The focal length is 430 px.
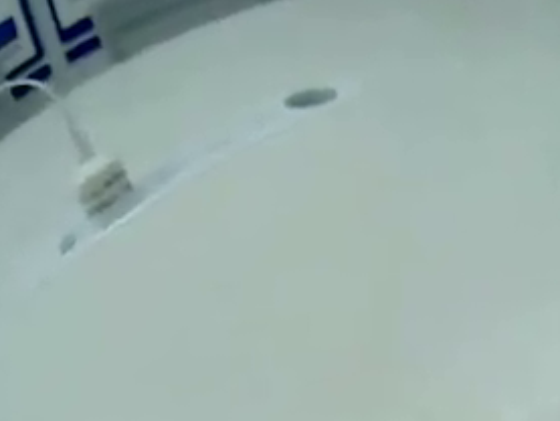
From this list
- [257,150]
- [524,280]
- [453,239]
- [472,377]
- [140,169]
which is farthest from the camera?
[140,169]

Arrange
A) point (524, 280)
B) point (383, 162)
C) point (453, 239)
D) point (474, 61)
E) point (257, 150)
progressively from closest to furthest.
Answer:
point (524, 280), point (453, 239), point (383, 162), point (257, 150), point (474, 61)

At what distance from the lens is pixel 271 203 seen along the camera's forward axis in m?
0.239

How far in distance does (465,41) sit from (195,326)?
402mm

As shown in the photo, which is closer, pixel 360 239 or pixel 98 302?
pixel 360 239

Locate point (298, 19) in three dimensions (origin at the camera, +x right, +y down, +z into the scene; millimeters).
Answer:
(9, -303, 636)

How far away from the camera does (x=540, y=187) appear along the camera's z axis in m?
0.198

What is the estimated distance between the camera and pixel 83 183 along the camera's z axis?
0.831 ft

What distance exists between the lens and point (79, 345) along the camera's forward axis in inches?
7.84

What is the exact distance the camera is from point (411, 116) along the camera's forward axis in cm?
28.5

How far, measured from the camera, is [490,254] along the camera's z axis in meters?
0.170

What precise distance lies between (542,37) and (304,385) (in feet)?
1.564

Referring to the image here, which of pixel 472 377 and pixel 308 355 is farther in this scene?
pixel 308 355

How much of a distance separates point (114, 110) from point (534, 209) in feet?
1.557

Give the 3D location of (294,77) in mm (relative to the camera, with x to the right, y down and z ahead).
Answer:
(7, -126, 397)

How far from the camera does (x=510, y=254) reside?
167mm

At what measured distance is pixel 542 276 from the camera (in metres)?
0.153

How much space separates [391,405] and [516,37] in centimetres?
45.2

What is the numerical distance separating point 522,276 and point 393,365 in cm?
6.9

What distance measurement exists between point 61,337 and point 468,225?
21.9cm

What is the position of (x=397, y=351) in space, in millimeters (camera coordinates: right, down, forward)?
(42, 51, 146)

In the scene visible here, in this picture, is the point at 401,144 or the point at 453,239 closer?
the point at 453,239

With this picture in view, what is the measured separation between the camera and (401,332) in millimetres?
151
